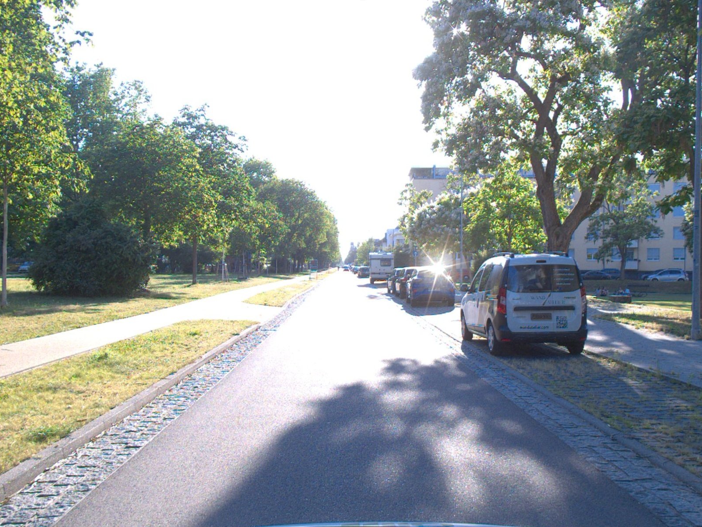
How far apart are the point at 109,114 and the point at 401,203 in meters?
38.0

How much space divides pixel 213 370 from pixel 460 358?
4290 millimetres

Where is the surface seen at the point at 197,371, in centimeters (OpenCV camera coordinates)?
(-232, 155, 1075)

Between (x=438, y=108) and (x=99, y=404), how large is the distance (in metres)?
23.5

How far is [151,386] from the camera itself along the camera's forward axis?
8827 millimetres

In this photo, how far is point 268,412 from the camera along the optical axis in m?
7.53

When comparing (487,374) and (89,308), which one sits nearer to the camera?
(487,374)

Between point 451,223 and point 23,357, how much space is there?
38602mm

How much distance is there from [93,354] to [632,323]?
12872 millimetres

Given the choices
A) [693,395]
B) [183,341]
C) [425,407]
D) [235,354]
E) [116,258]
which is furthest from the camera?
[116,258]

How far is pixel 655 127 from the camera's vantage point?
52.6 feet

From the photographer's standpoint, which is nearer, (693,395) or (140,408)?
(140,408)

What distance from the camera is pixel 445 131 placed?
107 ft

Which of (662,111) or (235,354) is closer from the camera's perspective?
(235,354)

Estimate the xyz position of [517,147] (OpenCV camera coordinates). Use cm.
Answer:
(679, -450, 2882)

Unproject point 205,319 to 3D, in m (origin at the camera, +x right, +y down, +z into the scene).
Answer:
(-4.07, 1.47, 19.80)

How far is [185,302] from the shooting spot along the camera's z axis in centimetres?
2734

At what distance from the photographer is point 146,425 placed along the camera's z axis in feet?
22.9

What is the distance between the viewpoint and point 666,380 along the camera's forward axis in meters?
9.72

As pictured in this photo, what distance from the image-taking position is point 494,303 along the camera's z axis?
12.9 meters

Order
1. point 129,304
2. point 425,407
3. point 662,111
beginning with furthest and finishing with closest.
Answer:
1. point 129,304
2. point 662,111
3. point 425,407

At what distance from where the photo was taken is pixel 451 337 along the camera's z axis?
54.9 ft

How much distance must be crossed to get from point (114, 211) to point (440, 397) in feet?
79.7
